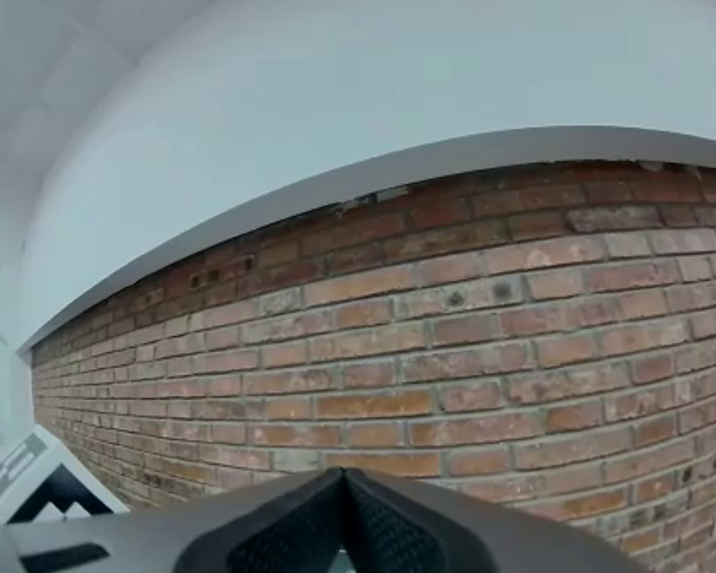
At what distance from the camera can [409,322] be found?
493mm

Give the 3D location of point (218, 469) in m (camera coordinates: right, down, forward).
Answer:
(-0.356, 0.453, 0.523)

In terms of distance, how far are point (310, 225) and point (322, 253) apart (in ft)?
0.268

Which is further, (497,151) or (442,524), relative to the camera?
(497,151)

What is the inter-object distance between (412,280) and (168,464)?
2.799 ft

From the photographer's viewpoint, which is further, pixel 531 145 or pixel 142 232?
pixel 142 232

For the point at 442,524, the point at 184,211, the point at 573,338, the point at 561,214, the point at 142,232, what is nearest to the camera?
the point at 442,524

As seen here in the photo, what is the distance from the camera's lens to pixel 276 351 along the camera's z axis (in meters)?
0.557

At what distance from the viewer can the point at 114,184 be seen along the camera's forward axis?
77.4cm

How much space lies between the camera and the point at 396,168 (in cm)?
47.1

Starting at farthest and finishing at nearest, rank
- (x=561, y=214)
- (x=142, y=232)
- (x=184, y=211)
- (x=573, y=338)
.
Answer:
1. (x=142, y=232)
2. (x=184, y=211)
3. (x=561, y=214)
4. (x=573, y=338)

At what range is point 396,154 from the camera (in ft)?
1.437

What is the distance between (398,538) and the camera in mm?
59

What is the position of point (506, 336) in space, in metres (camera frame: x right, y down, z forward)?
(0.265, 0.081, 0.438)

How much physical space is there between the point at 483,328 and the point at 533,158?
333 millimetres

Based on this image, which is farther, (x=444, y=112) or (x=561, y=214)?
(x=561, y=214)

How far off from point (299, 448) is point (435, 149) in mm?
621

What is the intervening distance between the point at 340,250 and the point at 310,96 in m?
0.343

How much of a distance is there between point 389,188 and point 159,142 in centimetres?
76.4

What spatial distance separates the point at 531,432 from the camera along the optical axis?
1.245ft

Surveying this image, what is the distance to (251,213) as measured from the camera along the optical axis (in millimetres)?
536

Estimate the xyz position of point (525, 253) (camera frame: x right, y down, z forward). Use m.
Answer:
(0.312, -0.070, 0.466)

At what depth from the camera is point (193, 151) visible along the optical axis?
2.018ft
